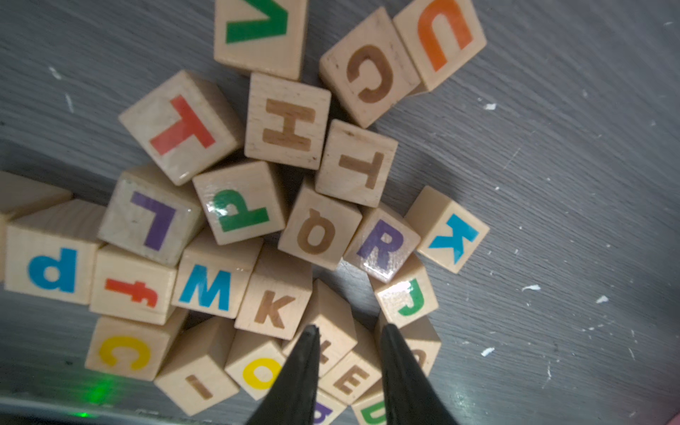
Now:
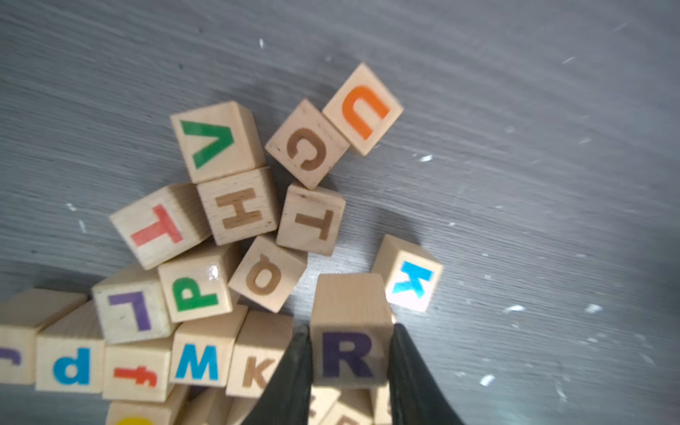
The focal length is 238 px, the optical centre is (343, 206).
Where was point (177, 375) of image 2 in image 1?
[182, 298]
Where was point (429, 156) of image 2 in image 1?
[494, 105]
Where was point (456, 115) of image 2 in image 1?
[535, 61]
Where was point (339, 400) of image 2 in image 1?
[353, 349]
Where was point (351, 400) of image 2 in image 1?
[365, 352]
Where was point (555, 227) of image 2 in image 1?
[594, 212]
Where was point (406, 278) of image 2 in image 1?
[449, 234]
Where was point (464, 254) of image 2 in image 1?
[500, 223]
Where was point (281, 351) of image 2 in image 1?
[302, 290]
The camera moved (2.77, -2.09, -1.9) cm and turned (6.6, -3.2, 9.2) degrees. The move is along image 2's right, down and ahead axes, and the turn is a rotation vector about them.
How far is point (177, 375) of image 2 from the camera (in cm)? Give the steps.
Match in image 1: (182, 298)
Lens distortion: small, but non-square pixels can throw off triangulation
Depth by eye ≈ 12.3 cm
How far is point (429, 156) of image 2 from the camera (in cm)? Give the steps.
Match in image 1: (494, 105)
Lens distortion: small
With the camera's turn undone = (494, 105) rotated by (-6.6, 3.2, -9.2) degrees = (490, 110)
Parallax in x = 490 − 429 = 61 px
Pixels from centre = 490 − 343 = 147 px
Depth = (focal length × move right − pixels from centre × move ahead) / parallax = (238 × 2.77 − 147 × (-1.9)) / 61 = (659.26 − (-279.3)) / 61 = 938.56 / 61 = 15.4 cm
